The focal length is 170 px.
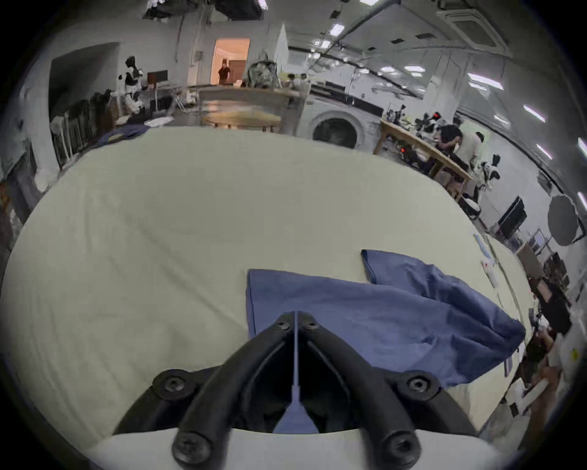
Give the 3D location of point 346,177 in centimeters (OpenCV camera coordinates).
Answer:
(15.6, -17.1, 48.4)

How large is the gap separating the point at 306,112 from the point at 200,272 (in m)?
1.22

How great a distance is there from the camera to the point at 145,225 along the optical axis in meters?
0.22

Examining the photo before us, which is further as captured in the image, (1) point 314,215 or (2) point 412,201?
(2) point 412,201

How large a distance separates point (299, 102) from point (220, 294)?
1326mm

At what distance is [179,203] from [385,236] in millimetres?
412

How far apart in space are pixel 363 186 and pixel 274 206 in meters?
0.30

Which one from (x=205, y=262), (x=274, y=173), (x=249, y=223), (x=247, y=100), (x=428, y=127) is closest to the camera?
(x=205, y=262)

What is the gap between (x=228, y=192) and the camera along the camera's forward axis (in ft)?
1.06

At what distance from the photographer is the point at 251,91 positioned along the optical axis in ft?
3.05

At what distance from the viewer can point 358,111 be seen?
0.97 meters

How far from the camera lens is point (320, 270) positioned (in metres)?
0.25

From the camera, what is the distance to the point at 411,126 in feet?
13.34

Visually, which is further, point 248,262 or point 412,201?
point 412,201

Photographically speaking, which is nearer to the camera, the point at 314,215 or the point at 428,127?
the point at 314,215

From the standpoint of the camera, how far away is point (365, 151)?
1223mm

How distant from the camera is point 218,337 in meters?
0.16

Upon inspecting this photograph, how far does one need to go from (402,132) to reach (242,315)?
157.2 cm

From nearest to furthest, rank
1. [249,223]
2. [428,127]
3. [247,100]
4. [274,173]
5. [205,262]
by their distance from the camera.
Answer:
[205,262] < [249,223] < [274,173] < [247,100] < [428,127]

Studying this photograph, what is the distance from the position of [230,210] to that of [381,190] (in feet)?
1.45

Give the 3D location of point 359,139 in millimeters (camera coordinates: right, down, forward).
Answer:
(511, -742, 1153)

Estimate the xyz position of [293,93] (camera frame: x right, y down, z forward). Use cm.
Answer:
(-0.6, -100.5, 96.7)

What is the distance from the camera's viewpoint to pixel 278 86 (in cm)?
103.1
